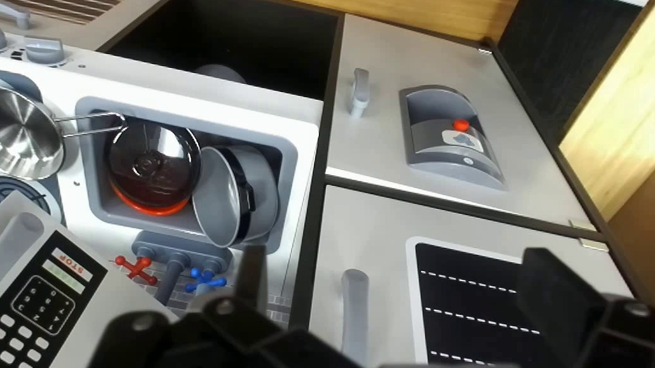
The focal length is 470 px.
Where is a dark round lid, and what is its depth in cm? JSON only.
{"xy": [154, 155], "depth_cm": 56.6}
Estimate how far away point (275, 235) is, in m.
0.599
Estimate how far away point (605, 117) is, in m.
0.673
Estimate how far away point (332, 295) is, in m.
0.341
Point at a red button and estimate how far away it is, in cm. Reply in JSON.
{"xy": [459, 124], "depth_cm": 52.1}
